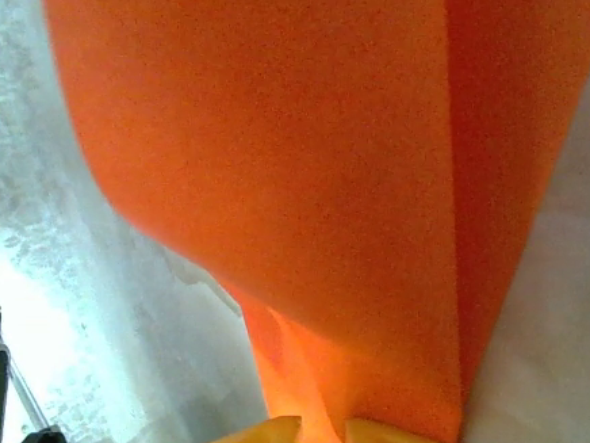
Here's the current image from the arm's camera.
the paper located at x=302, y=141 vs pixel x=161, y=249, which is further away pixel x=161, y=249
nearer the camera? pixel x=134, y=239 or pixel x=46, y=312 pixel x=134, y=239
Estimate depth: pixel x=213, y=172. about 92 mm
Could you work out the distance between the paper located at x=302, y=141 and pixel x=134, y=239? about 108 mm
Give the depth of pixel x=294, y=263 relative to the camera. about 86 mm
